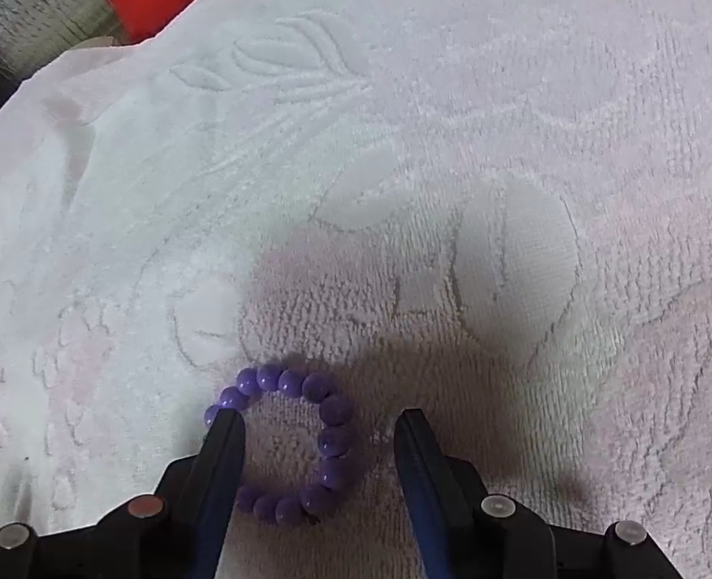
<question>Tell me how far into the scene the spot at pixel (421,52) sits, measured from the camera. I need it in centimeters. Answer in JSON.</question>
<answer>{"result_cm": 18.6}</answer>
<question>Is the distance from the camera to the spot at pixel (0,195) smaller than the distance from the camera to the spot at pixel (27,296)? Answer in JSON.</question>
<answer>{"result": false}</answer>
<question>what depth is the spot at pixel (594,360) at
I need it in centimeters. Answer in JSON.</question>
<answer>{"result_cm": 11.0}</answer>
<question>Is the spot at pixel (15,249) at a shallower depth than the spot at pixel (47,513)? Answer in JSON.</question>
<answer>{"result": false}</answer>
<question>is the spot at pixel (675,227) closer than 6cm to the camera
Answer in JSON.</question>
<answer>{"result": false}</answer>
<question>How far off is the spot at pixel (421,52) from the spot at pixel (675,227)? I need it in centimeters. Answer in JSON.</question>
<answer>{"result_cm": 13.3}</answer>
